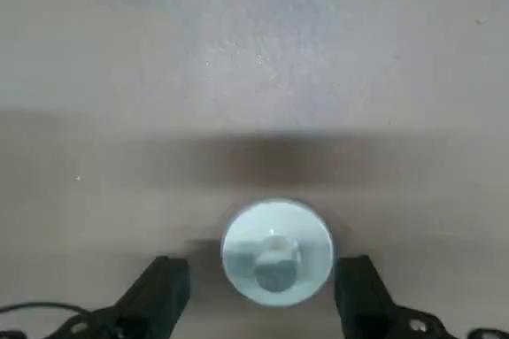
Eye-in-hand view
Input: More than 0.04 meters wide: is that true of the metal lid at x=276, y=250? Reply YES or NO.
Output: YES.
